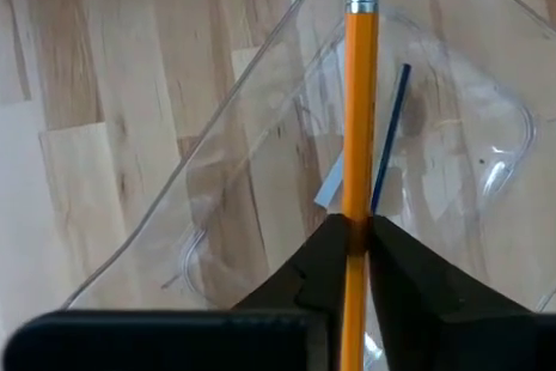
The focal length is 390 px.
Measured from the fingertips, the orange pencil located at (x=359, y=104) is 3.8 cm away.
